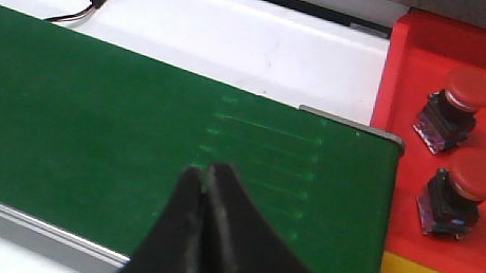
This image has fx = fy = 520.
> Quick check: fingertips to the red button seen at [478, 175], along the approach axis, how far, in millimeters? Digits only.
203
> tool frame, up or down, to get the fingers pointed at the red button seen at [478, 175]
down
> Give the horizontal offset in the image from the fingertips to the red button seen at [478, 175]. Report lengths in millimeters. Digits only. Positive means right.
+177
